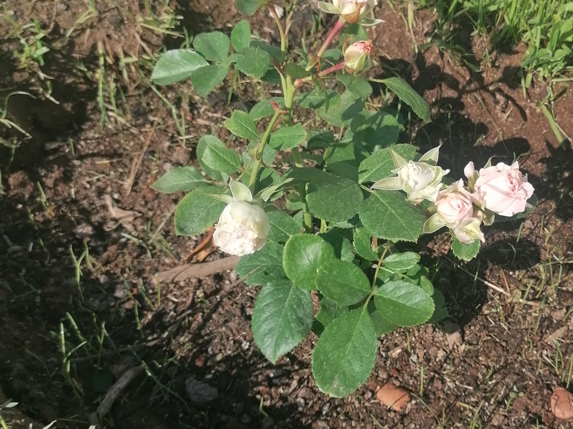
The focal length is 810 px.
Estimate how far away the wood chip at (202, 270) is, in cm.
75.8
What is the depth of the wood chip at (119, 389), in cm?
68.2
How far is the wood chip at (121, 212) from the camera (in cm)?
78.0
